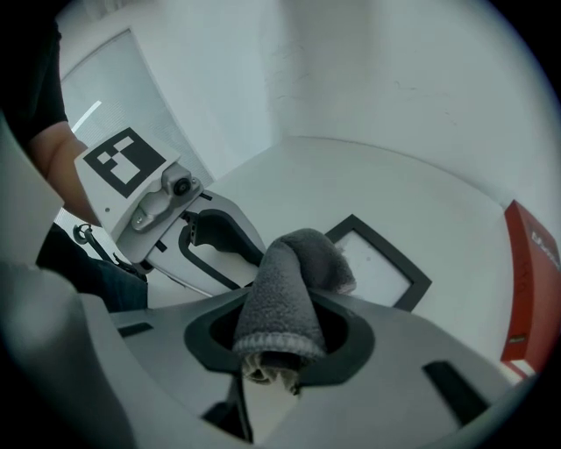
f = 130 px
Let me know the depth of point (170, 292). 16.5 centimeters.
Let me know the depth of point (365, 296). 9.6 centimeters.
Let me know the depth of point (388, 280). 9.7 centimeters.
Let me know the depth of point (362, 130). 26.1 centimeters.
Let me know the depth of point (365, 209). 16.3 centimeters.
